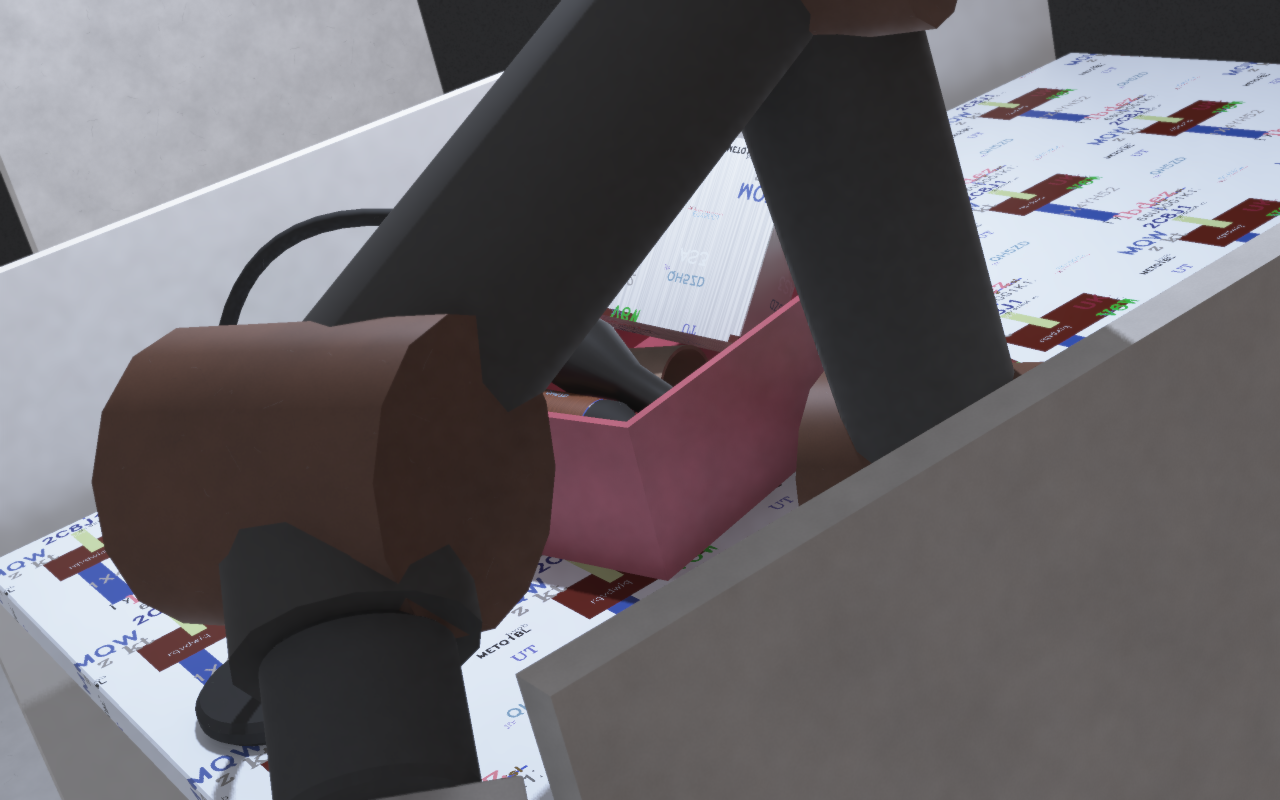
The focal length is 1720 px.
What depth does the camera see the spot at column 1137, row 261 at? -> 150.9cm
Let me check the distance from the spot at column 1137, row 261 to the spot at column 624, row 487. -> 58.5cm
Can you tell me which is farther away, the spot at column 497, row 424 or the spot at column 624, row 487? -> the spot at column 624, row 487
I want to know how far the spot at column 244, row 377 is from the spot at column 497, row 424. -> 8.6cm
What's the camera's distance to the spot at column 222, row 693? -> 115.9cm
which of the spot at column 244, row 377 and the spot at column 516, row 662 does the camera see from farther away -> the spot at column 516, row 662
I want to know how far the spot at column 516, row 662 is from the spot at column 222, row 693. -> 20.1cm
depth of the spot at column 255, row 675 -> 56.1cm
